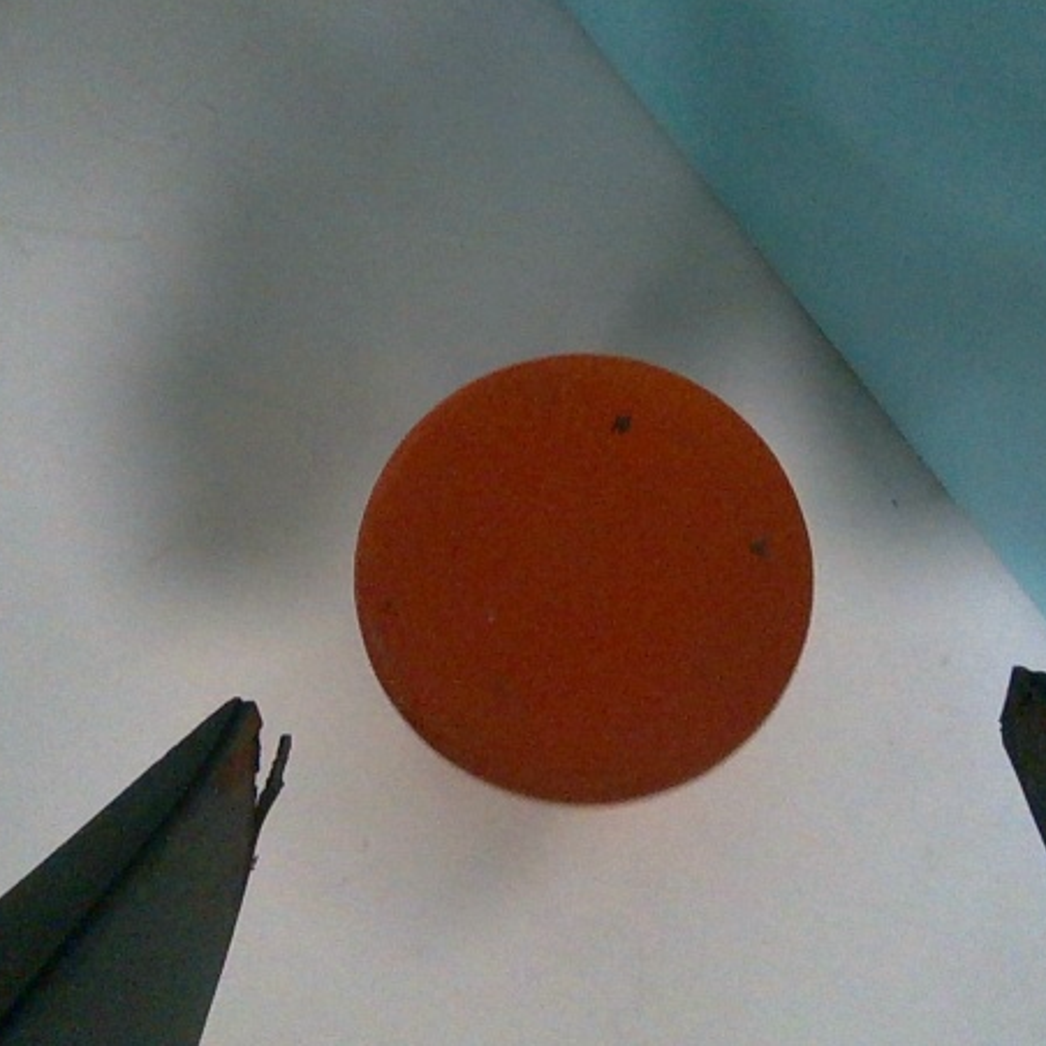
In this image, is the orange cylinder at pixel column 586, row 575 narrower than 0.02 meters? (yes/no)
No.

How far away from the viewer does the orange cylinder at pixel column 586, row 575 sit?
0.085 meters.

